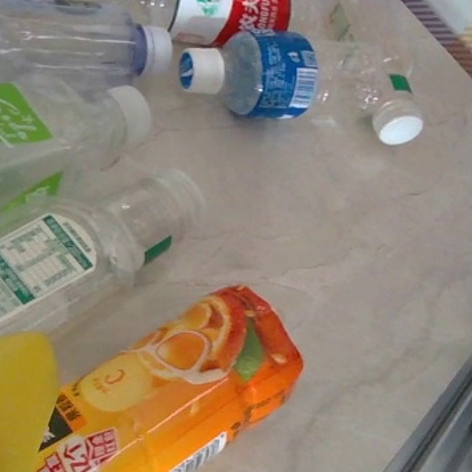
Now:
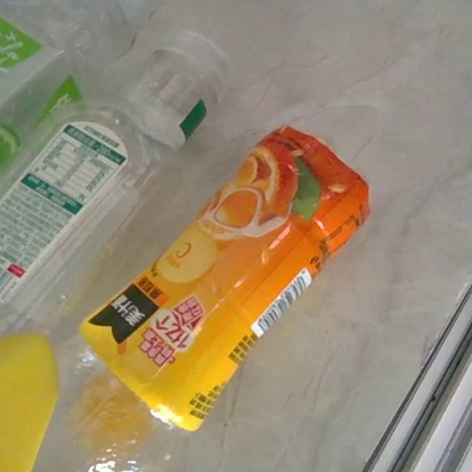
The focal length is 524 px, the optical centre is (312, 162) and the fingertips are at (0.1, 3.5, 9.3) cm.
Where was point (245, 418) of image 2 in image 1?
out of view
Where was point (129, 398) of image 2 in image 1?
out of view
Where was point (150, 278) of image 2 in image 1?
[70, 397]
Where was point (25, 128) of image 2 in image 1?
out of view
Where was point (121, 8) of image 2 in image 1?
[127, 130]
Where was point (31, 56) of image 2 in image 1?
[38, 141]
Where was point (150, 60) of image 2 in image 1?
[135, 184]
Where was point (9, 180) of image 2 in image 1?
out of view
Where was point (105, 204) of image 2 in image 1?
[55, 304]
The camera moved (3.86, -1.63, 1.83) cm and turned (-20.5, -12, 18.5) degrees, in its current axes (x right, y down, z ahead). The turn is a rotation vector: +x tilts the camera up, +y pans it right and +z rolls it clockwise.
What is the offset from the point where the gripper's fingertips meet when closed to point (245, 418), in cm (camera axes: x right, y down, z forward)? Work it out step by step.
In image 1: out of view, so can't triangulate
Depth by eye ≈ 23.9 cm
Right of the camera = (x - centre x) × depth / focal length = (245 - 312) × 23.9 / 524 = -3.1 cm
Down from the camera = (y - centre y) × depth / focal length = (418 - 162) × 23.9 / 524 = 11.7 cm
From the fingertips = (right, down, depth) - fingertips = (-3.1, 11.7, 23.9) - (0.1, 3.5, 9.3) = (-3.2, 8.2, 14.6) cm
Between the fingers? no
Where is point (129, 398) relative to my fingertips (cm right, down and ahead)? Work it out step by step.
In image 1: out of view, so can't triangulate
Depth by eye ≈ 22.9 cm
Right of the camera = (x - centre x) × depth / focal length = (129 - 312) × 22.9 / 524 = -8.0 cm
Down from the camera = (y - centre y) × depth / focal length = (398 - 162) × 22.9 / 524 = 10.3 cm
From the fingertips = (right, down, depth) - fingertips = (-8.0, 10.3, 22.9) - (0.1, 3.5, 9.3) = (-8.1, 6.8, 13.6) cm
Between the fingers? no
